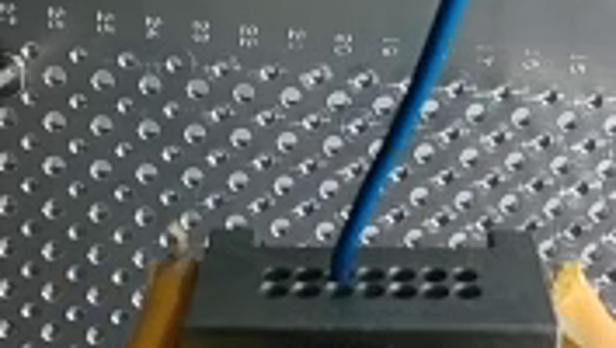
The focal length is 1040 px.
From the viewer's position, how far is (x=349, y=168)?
17.97 inches

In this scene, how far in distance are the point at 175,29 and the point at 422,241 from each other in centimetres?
14.3

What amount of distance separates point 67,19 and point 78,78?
0.03 m

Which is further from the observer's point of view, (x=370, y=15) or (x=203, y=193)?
(x=203, y=193)

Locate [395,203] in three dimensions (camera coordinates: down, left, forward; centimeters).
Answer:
(1.3, -3.8, 46.0)

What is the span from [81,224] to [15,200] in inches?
1.19

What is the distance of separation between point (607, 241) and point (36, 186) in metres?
0.25

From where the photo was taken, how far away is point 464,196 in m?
0.46

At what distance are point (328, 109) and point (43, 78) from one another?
0.12 meters

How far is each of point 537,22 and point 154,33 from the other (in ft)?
0.53

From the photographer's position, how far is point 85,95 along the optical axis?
449mm

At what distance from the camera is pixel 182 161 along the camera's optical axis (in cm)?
45.8

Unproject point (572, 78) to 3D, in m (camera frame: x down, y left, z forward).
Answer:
(-0.041, -0.112, 0.439)

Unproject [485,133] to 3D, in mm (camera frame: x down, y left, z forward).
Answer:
(-17, -77, 449)

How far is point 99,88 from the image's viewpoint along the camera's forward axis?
44.8 cm

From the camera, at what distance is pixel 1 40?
1.453 feet

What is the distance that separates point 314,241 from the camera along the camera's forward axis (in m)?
0.47

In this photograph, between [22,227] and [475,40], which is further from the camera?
[22,227]

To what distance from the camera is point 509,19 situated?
0.43 meters

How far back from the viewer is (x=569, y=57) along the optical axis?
0.44 meters
